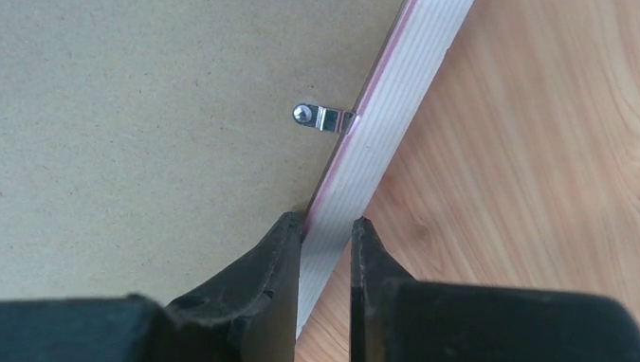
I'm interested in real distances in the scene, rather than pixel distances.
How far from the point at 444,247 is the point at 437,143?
0.154 feet

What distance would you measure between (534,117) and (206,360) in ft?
0.471

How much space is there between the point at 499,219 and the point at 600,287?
65 mm

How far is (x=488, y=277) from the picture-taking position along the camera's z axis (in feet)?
0.577

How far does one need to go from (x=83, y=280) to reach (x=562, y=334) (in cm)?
18.3

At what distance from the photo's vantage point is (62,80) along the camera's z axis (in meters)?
0.139

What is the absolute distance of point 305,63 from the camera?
139 millimetres

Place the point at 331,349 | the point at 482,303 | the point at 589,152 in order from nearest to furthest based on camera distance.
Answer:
the point at 482,303 < the point at 589,152 < the point at 331,349

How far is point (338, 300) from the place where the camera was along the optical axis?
0.588 ft

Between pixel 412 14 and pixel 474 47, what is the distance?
0.031 metres

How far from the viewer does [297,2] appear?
0.132 m

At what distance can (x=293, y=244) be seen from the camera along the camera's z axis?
4.67 inches

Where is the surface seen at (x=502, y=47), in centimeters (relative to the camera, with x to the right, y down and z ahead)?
(6.4, -4.6, 13.8)

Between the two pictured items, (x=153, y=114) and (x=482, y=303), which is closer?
(x=482, y=303)

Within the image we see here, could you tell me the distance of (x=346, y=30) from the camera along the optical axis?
0.135m

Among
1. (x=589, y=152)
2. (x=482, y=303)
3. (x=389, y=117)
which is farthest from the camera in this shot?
(x=589, y=152)

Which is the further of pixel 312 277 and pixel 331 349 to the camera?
pixel 331 349

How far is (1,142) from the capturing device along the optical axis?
14.7cm

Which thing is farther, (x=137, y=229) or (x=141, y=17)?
(x=137, y=229)

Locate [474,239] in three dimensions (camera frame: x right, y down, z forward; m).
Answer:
(0.065, 0.024, 0.168)

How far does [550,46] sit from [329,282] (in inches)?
4.91

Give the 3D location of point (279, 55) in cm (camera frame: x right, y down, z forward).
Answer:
(-1.4, -4.3, 13.8)

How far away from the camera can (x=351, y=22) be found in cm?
13.4
